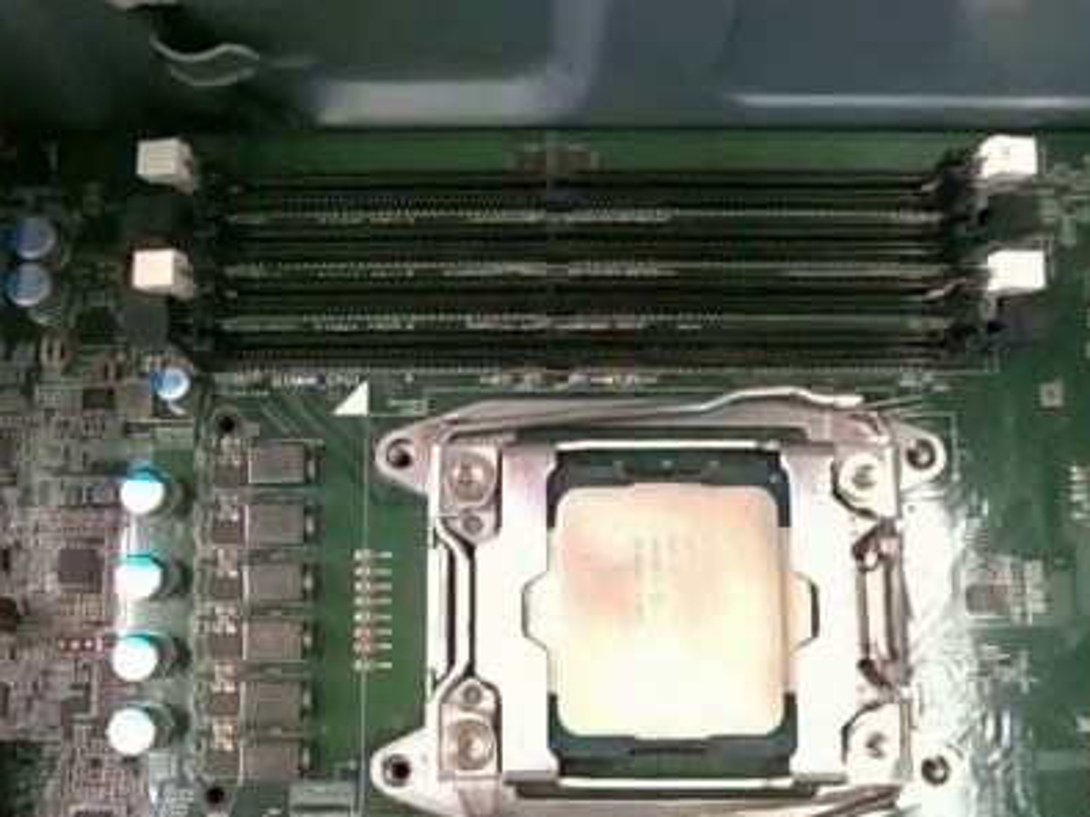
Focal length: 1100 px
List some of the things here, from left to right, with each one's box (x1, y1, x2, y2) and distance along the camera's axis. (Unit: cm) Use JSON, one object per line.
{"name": "cylindrical capacitor", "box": [3, 262, 69, 326], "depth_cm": 19.5}
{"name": "cylindrical capacitor", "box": [6, 213, 69, 268], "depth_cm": 19.7}
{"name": "cylindrical capacitor", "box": [105, 704, 177, 759], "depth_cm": 18.5}
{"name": "cylindrical capacitor", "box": [110, 632, 179, 685], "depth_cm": 18.6}
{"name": "cylindrical capacitor", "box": [113, 552, 179, 602], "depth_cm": 18.8}
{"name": "cylindrical capacitor", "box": [119, 464, 185, 519], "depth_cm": 19.0}
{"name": "cylindrical capacitor", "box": [152, 362, 204, 414], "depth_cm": 19.3}

